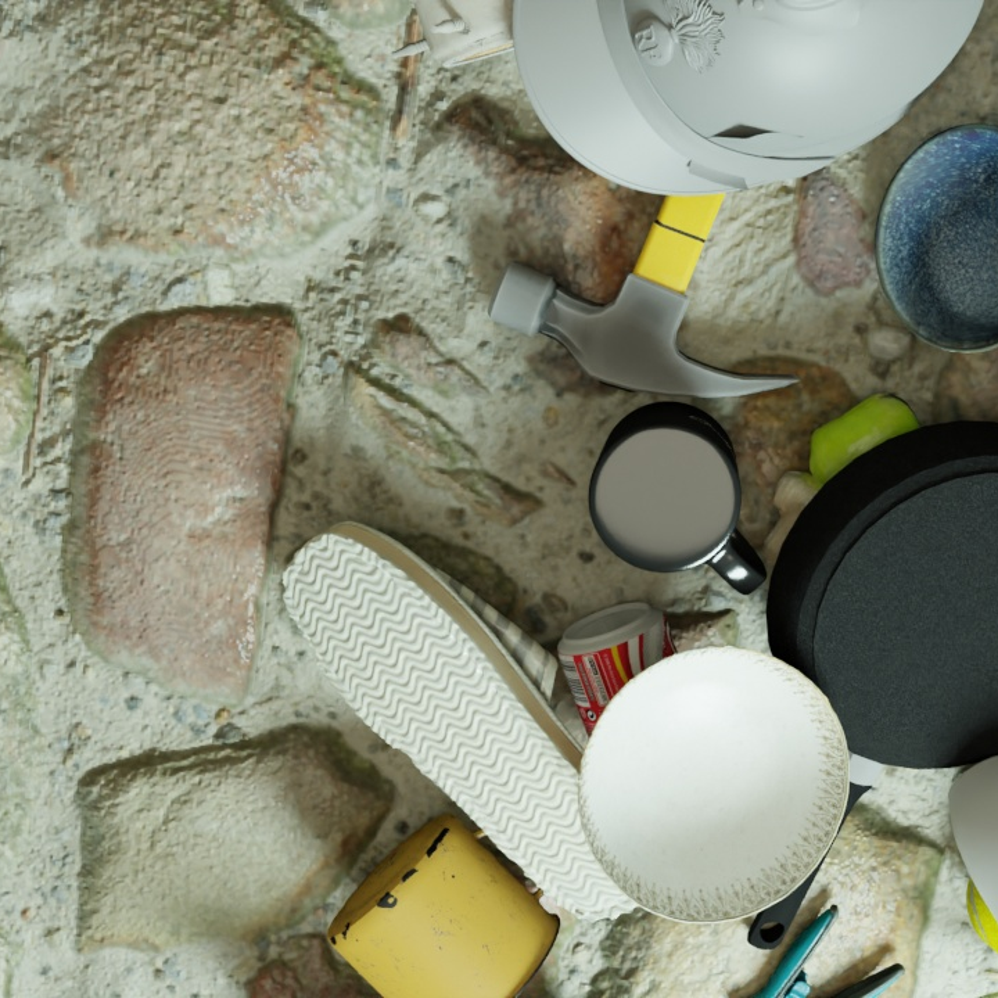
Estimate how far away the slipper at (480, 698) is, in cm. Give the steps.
Opposite edges: (291, 559), (637, 905)
Physical span across the line of sight ~ 27.5 cm
Apparent span = sqrt((637 - 291)**2 + (905 - 559)**2) = 489 px
Focal length ~ 1270 px
Depth = focal length * physical span / apparent span = 1270 * 27.5 / 489 = 71.4 cm
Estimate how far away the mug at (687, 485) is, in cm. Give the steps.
Opposite edges: (674, 401), (674, 572)
Physical span across the line of sight ~ 9.2 cm
Apparent span = 572 - 401 = 171 px
Depth = focal length * physical span / apparent span = 1270 * 9.2 / 171 = 68.3 cm
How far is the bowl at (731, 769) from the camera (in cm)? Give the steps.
Opposite edges: (710, 647), (710, 924)
Physical span across the line of sight ~ 14.6 cm
Apparent span = 924 - 647 = 277 px
Depth = focal length * physical span / apparent span = 1270 * 14.6 / 277 = 66.9 cm
